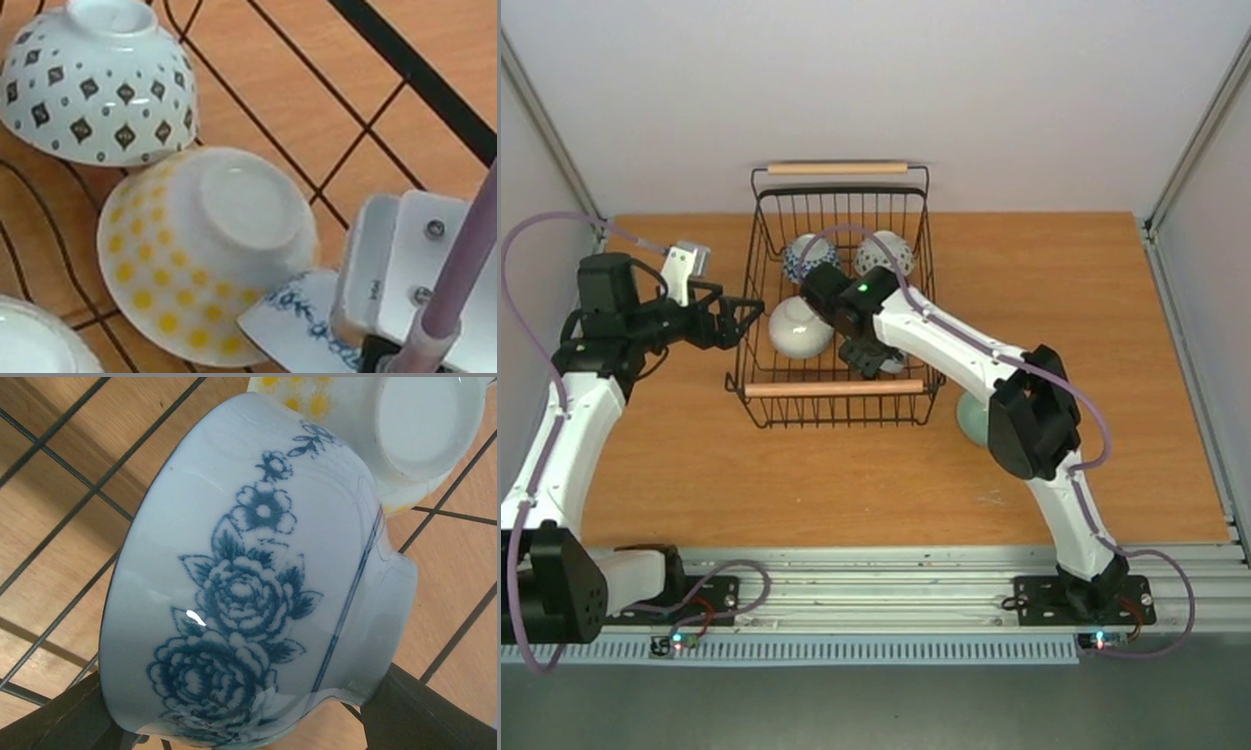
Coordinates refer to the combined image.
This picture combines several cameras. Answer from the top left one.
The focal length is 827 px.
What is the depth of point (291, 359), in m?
0.33
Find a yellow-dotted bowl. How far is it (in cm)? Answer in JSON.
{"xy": [205, 252], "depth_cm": 36.5}
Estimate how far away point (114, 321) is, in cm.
42.3
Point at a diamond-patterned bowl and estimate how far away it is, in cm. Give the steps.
Pixel: (95, 76)
Edge pixels: (17, 137), (177, 44)
Size in the image = sqrt((177 - 17)^2 + (137 - 44)^2) = 185 px
True size: about 9.7 cm
Depth = focal length * true size / size in the image = 827 * 9.7 / 185 = 43.4 cm
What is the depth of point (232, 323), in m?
0.36
